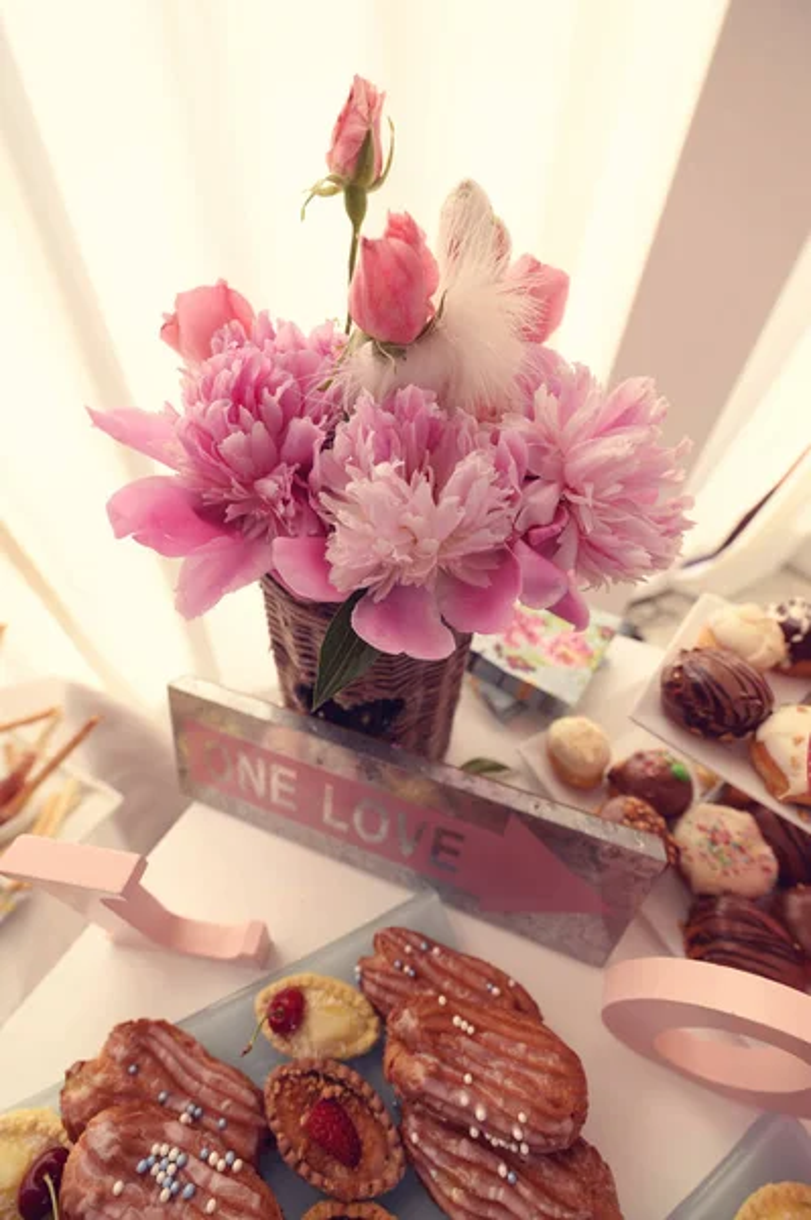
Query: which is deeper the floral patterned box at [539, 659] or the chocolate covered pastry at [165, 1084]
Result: the floral patterned box
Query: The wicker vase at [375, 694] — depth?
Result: ~38.6 centimeters
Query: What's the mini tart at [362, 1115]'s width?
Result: ~4.4 centimeters
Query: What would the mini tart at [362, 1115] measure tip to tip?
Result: ~6.4 centimeters
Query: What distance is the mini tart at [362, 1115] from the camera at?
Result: ~36.6 centimeters
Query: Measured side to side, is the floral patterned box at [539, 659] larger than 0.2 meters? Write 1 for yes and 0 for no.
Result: 0
